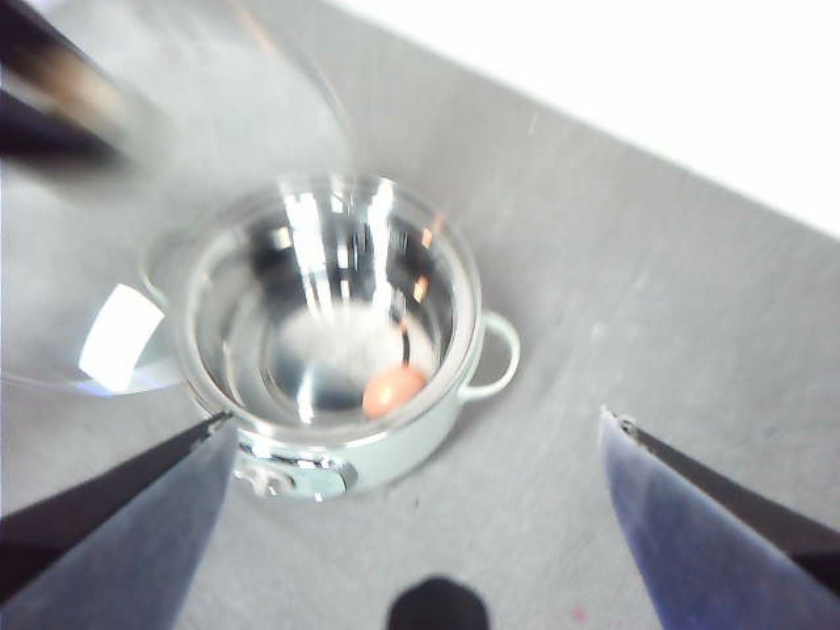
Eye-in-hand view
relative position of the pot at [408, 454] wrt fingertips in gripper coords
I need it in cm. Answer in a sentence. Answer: The three-part move needed to put the fingertips on the pot is 1.6 cm left, 20.0 cm down and 27.8 cm forward.
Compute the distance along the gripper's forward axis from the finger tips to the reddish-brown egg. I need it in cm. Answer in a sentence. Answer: Ignoring sideways offset, the reddish-brown egg is ahead of the fingertips along the tool axis by 29.7 cm.
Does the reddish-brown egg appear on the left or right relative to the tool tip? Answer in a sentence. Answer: To center on the reddish-brown egg, the arm must translate left.
